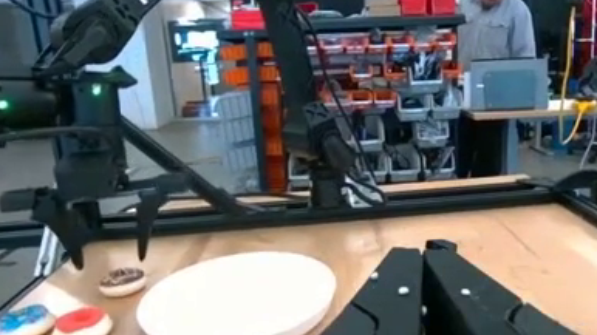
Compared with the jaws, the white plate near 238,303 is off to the left.
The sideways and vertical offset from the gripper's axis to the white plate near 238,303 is 147 mm left and 248 mm down.
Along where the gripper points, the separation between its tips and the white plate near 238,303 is 334 mm.
